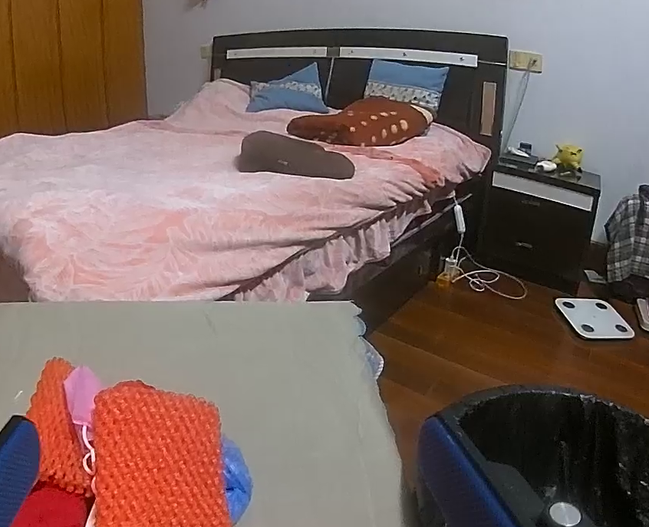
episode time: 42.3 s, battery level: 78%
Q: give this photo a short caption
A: bedroom seen from a cluttered tabletop
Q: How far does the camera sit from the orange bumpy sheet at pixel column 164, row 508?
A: About 24.7 cm
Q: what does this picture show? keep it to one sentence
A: a bedroom with a pink-covered bed, a dark nightstand and a wooden floor, seen past a pale surface with bumpy orange cloths on it and a black-lined bin.
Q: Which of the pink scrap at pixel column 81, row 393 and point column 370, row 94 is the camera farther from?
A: Point column 370, row 94
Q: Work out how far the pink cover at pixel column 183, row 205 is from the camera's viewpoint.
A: About 93.6 cm
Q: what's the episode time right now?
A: the episode time is 42.3 s.
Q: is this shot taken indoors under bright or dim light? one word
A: dim
